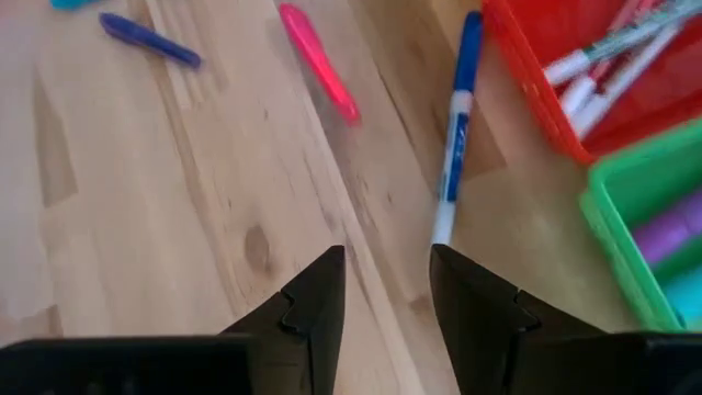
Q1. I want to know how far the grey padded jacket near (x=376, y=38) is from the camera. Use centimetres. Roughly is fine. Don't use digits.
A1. not in the image

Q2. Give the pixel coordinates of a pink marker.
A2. (x=317, y=59)

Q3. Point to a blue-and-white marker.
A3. (x=455, y=121)

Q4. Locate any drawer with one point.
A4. not in the image

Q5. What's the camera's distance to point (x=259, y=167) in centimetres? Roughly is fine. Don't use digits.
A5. twenty-two centimetres

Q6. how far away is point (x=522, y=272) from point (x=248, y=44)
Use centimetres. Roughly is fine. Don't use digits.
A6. twenty-two centimetres

